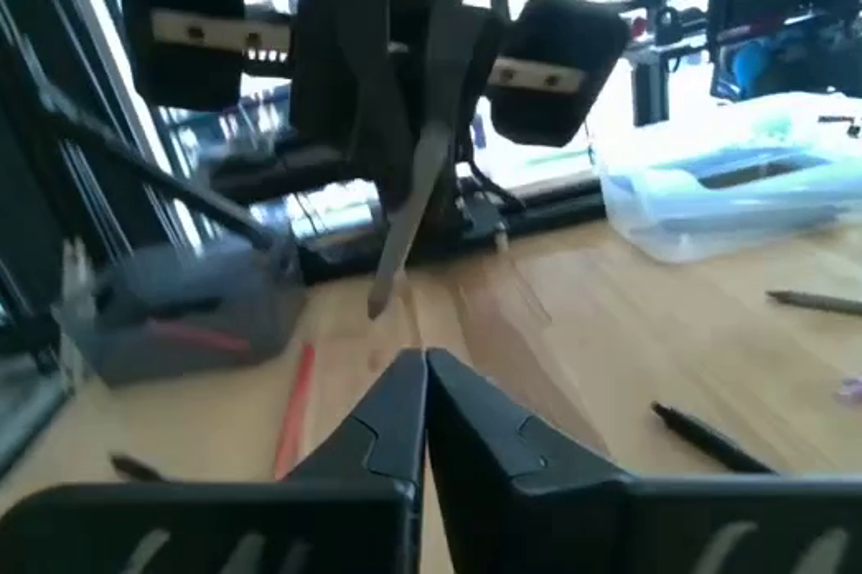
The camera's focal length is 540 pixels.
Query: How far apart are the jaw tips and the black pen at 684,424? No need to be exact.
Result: 23 cm.
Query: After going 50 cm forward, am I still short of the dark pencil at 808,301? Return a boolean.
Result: False
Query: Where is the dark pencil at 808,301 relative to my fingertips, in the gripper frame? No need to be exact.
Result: 27 cm right, 8 cm down and 22 cm forward.
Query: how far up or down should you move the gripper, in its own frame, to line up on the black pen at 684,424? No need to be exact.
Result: 11 cm down.
